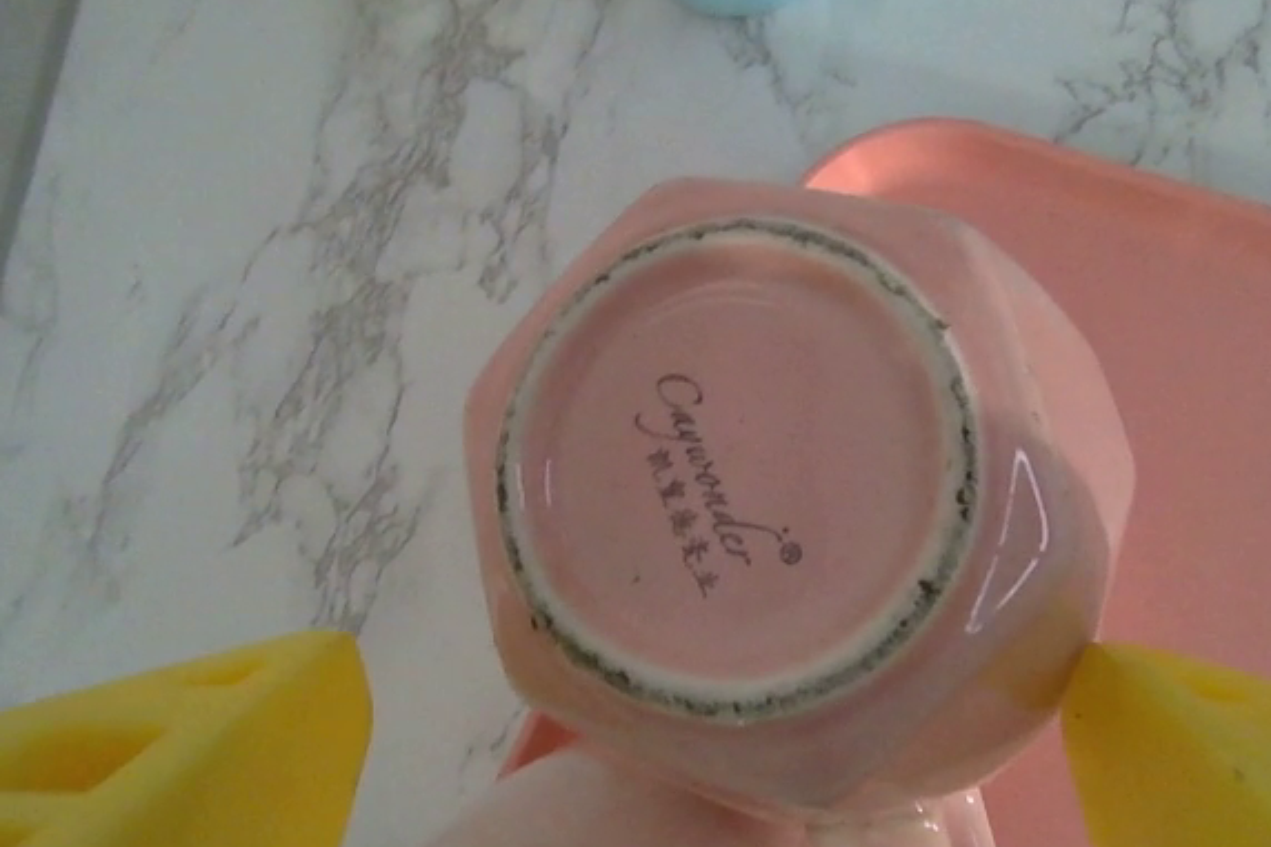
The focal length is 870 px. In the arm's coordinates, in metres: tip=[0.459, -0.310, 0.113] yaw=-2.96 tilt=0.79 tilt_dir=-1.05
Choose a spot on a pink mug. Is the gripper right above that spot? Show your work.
Pink mug: at (756, 487)
Where the gripper would land: (716, 685)
Gap right in the image ≈ 0.010 m
Gap up in the image ≈ 0.019 m
Image right, in the arm's axes = (cos(yaw), sin(yaw)) = (cos(-2.96), sin(-2.96)) = (-0.984, -0.181)
Image up, in the arm's axes = (-sin(yaw), cos(yaw)) = (0.181, -0.984)
Move = gap right * image right + gap up * image up = 0.010 * (-0.984, -0.181) + 0.019 * (0.181, -0.984) = (-0.006, -0.021) m
Target = tip + move = (0.459, -0.310) + (-0.006, -0.021) = (0.453, -0.331) m
Distance to move = sqrt((-0.006)^2 + (-0.021)^2) = 0.022 m
Lined up (within 0.02 m)? 0.022 >= 0.02, so no
